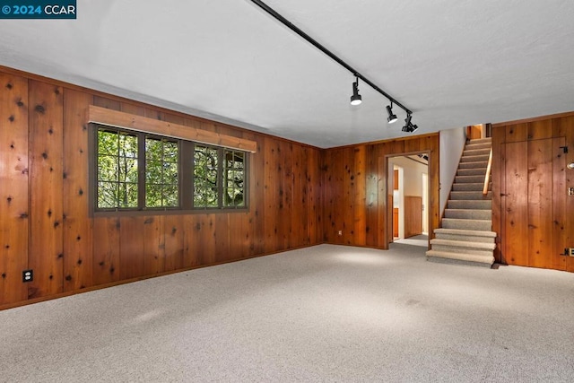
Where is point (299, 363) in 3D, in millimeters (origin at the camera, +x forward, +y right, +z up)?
(1847, 77, -1100)

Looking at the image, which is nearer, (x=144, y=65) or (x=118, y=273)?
(x=144, y=65)

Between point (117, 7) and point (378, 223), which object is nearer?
point (117, 7)

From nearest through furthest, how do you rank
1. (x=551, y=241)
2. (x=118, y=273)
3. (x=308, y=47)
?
(x=308, y=47) < (x=118, y=273) < (x=551, y=241)

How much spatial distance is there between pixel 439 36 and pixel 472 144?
22.3 ft

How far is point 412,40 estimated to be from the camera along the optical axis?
224cm

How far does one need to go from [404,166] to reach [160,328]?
7613 mm

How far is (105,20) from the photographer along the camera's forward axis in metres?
2.02

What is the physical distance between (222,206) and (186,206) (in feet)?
2.16

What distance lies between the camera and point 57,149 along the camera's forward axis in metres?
3.08

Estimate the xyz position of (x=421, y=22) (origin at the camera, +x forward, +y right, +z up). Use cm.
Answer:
(201, 94, 117)

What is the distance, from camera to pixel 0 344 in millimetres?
2078

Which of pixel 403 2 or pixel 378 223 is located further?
pixel 378 223

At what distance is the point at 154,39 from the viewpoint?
88.5 inches

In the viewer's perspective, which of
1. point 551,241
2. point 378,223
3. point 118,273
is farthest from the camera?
point 378,223

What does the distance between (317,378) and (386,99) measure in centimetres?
310

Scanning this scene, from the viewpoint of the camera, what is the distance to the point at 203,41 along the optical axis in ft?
7.51

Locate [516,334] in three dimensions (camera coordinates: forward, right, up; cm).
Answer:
(224, 177, -110)

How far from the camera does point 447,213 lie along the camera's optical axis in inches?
225

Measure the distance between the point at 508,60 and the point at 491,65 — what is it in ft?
0.43

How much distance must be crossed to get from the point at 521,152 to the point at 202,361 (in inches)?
211

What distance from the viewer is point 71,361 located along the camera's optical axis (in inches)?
73.5

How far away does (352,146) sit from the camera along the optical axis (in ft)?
21.5
